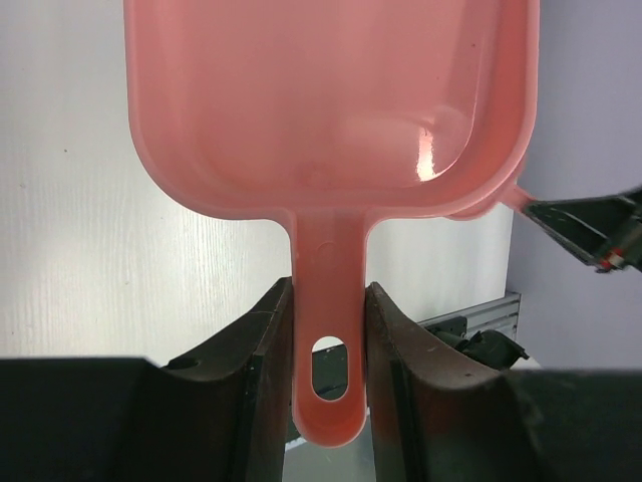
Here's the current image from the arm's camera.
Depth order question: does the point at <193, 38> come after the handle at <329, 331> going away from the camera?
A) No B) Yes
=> B) Yes
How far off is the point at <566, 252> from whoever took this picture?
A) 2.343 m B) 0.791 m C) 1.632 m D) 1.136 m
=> B) 0.791 m
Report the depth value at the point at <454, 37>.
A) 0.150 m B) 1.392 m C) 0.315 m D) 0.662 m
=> A) 0.150 m
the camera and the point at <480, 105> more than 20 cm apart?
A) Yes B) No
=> B) No
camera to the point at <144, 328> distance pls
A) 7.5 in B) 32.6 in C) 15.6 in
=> C) 15.6 in
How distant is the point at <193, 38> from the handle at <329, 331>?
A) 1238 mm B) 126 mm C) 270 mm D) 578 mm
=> B) 126 mm
